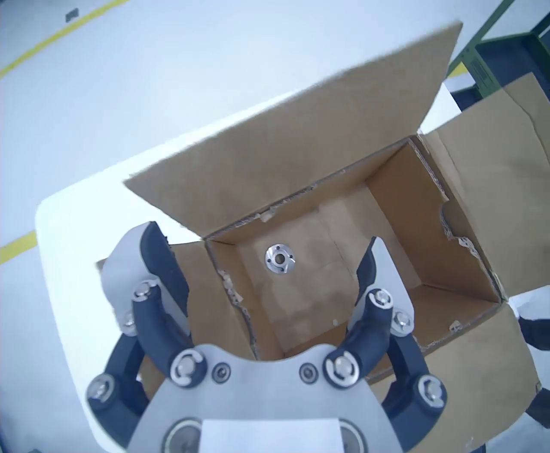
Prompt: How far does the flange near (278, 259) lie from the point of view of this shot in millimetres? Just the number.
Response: 393

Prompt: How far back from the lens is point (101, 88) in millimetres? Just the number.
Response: 1191

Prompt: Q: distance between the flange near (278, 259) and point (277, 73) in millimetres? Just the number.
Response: 1212

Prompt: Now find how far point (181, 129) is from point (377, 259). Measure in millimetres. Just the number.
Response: 1292

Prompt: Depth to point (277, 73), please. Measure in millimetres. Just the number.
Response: 1142

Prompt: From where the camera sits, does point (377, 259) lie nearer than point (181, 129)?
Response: Yes.

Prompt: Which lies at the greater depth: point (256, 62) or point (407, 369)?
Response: point (256, 62)

